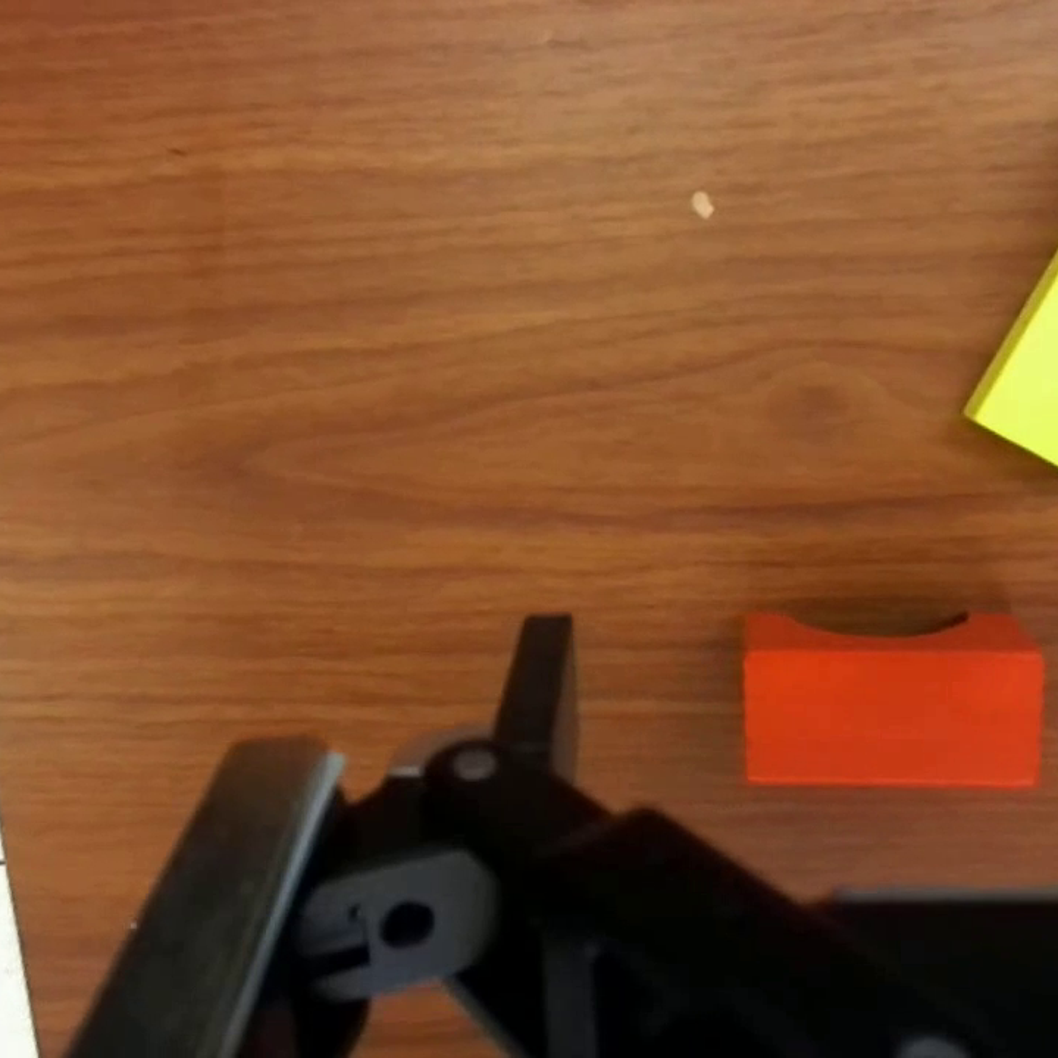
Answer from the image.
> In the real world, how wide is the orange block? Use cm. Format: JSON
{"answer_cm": 3.2}
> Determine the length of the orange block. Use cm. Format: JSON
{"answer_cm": 6.1}
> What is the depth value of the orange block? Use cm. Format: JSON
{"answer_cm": 22.0}
